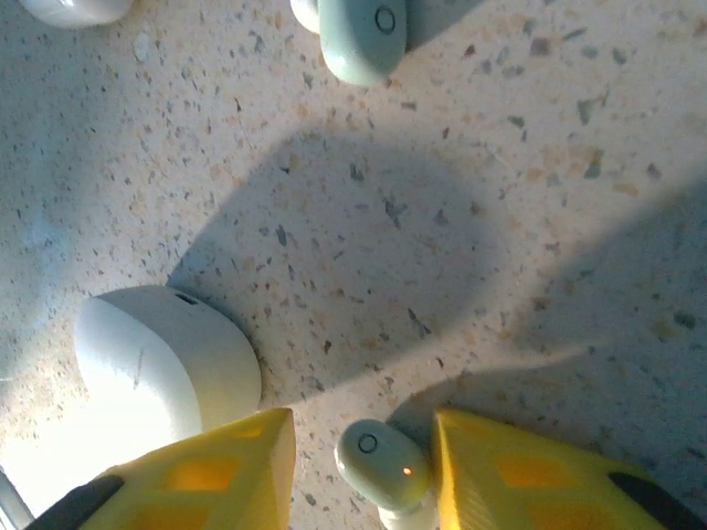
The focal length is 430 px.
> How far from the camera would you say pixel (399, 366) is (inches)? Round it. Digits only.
4
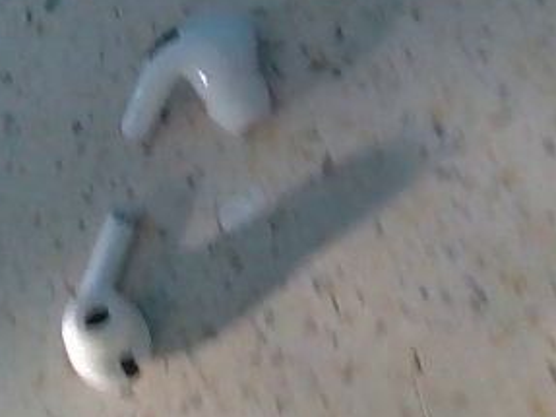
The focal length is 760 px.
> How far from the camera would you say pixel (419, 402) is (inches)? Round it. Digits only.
5
